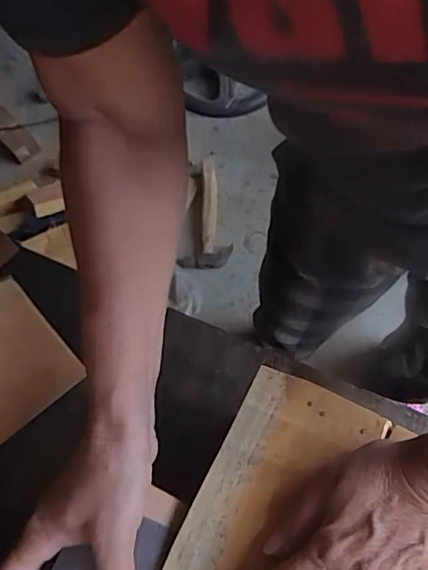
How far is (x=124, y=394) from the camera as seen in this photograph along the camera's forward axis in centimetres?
31.9

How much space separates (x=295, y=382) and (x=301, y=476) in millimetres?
65

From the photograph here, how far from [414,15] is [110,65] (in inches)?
8.09

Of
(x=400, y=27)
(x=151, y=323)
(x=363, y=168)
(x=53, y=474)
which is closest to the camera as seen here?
(x=400, y=27)

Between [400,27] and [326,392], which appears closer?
[400,27]

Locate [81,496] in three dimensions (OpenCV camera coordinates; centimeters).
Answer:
(-7.6, 12.5, 29.9)

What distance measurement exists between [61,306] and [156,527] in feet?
0.857

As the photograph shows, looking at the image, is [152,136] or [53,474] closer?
[152,136]

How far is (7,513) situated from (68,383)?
113 mm

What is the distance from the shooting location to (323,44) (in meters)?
0.199

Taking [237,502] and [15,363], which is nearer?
[237,502]

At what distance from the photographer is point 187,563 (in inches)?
11.94

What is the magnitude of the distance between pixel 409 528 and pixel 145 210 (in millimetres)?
253

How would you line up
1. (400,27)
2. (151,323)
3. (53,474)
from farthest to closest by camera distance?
(53,474)
(151,323)
(400,27)

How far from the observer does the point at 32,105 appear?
1.712 m

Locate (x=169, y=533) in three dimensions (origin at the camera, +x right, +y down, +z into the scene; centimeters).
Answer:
(-3.0, 16.3, 32.0)

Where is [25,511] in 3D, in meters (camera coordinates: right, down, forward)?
(-0.149, 0.184, 0.416)

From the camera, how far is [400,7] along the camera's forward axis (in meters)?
0.171

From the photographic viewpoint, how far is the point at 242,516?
1.013 ft

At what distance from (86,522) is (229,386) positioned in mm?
176

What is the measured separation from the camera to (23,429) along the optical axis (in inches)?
17.15

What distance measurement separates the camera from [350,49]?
0.194 metres

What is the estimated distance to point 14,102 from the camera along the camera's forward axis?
5.792 ft
